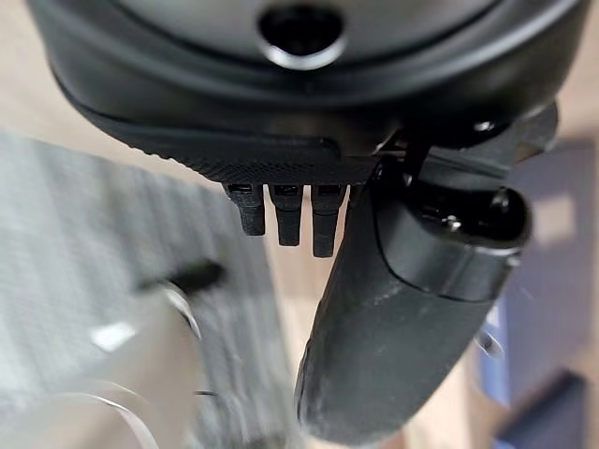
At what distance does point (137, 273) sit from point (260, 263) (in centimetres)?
27.4

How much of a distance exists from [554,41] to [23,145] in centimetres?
75.2

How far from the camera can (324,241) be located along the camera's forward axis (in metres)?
0.176

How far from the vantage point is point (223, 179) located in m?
0.088

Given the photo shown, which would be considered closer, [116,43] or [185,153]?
[116,43]

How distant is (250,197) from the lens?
141mm

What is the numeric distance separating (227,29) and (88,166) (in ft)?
2.251

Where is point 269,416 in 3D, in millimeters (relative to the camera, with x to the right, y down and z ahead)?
(-123, 491, 774)

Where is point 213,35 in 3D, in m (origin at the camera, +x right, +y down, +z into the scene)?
(-0.015, -0.031, 0.043)

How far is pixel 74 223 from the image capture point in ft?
1.823

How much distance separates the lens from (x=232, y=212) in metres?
0.697

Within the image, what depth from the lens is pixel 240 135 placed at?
60 mm

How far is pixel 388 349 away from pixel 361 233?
0.093 feet

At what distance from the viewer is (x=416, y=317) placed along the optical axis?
6.1cm

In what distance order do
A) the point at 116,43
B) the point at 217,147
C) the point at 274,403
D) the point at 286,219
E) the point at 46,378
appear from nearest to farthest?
the point at 116,43 → the point at 217,147 → the point at 286,219 → the point at 46,378 → the point at 274,403

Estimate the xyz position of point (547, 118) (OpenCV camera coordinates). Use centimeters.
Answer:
(4.9, -2.5, 6.0)

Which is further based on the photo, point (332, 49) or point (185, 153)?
point (185, 153)

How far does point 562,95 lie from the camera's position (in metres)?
0.175

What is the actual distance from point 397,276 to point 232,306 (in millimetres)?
710

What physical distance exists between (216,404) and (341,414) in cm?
76.6

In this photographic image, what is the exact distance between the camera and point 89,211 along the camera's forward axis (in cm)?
56.6

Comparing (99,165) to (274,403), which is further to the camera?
(274,403)

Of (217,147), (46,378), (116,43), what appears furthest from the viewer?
(46,378)
